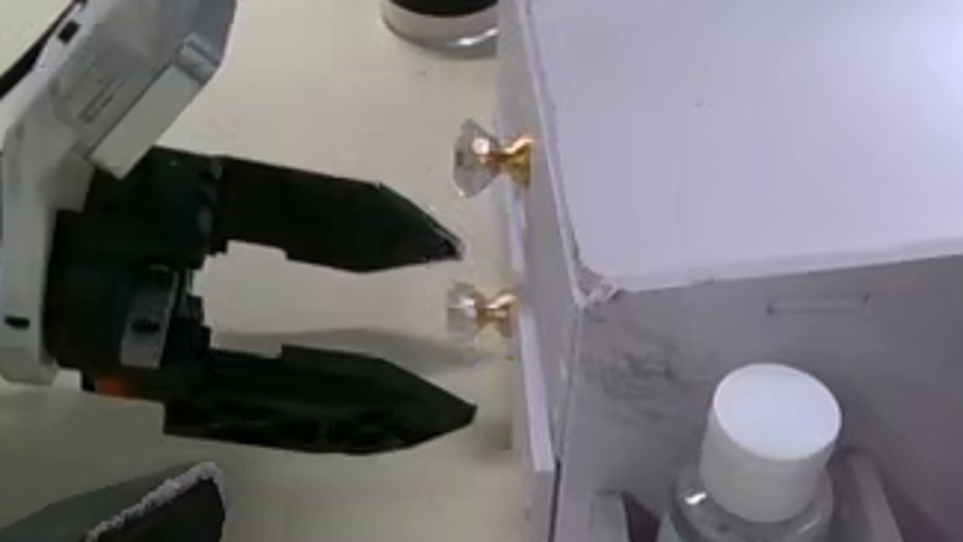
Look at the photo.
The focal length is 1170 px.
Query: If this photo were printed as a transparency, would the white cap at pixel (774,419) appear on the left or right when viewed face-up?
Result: Right
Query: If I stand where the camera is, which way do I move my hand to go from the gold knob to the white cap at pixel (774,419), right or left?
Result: Right
